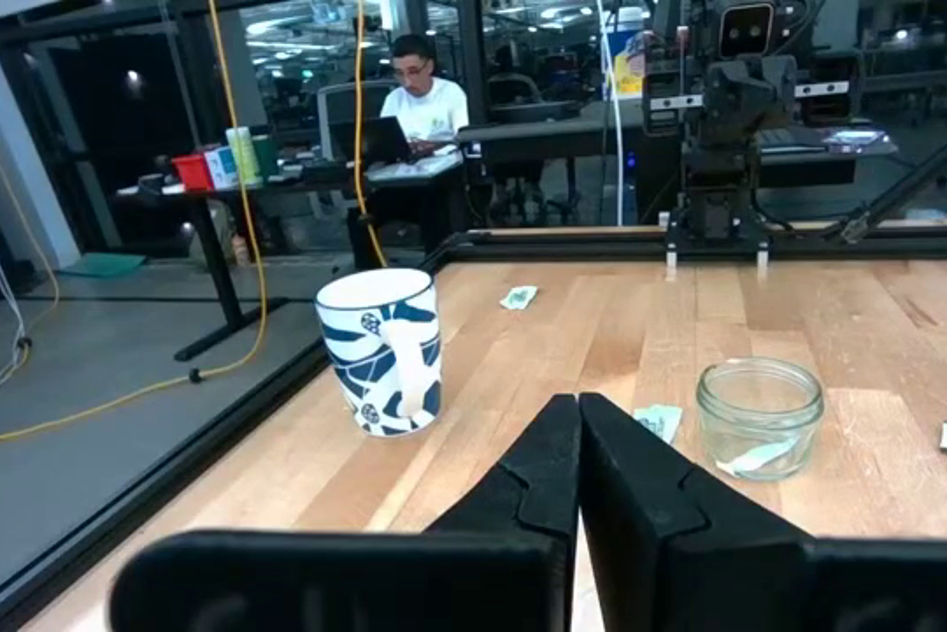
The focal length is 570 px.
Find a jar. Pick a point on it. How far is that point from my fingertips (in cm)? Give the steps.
Where the fingertips would meet: pixel (566, 421), depth ≈ 11.0 cm
Jar: pixel (760, 395), depth ≈ 37.6 cm
Ahead = object depth − fingertip depth = 37.6 − 11.0 = 26.6 cm
Right of the fingertips ≈ 15.3 cm
Down from the fingertips ≈ 3.0 cm
Distance = √(ahead² + right² + down²) = √(26.6² + 15.3² + 3.0²) = 30.8 cm
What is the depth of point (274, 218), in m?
3.77
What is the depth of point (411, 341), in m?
0.39
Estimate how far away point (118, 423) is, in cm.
228.6
